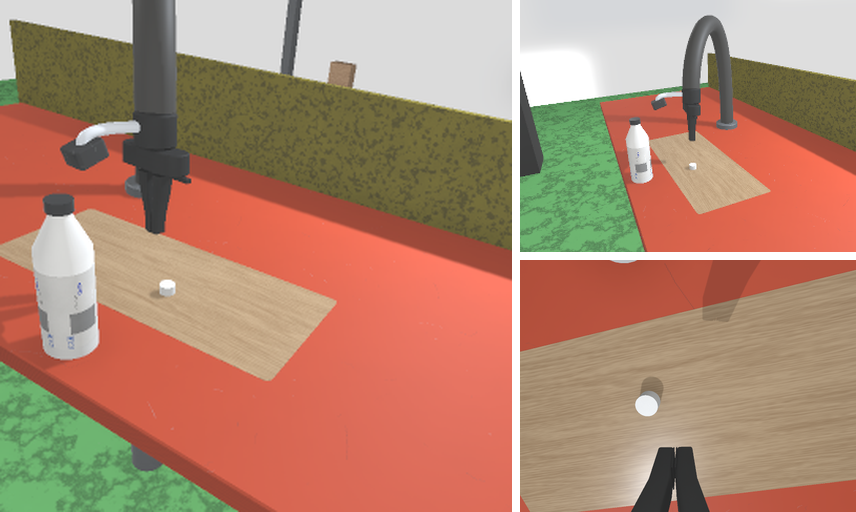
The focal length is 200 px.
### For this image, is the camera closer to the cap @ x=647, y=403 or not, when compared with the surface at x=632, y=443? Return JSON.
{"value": true}

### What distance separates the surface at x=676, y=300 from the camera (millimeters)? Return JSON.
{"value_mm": 176}

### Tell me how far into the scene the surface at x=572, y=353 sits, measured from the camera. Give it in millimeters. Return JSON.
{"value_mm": 197}

